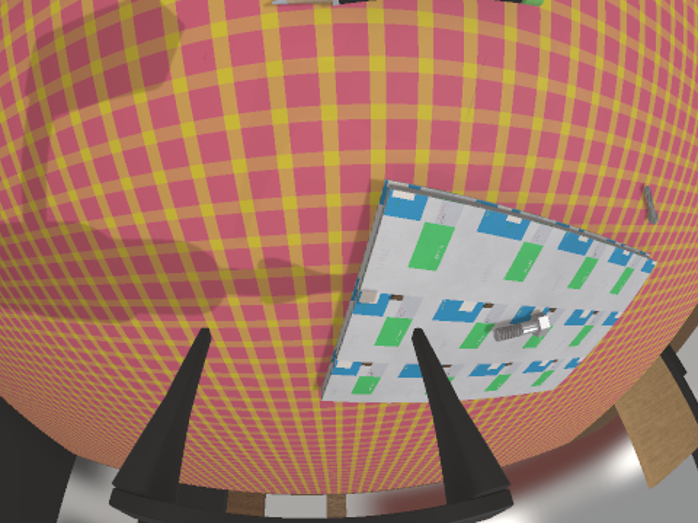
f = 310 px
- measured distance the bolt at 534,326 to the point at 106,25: 10 in
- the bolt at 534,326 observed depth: 6 in
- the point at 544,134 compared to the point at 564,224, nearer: the point at 544,134
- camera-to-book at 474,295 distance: 6 in
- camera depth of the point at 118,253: 5 in
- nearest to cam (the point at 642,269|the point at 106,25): the point at 106,25
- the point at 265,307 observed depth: 6 in
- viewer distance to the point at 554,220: 6 in
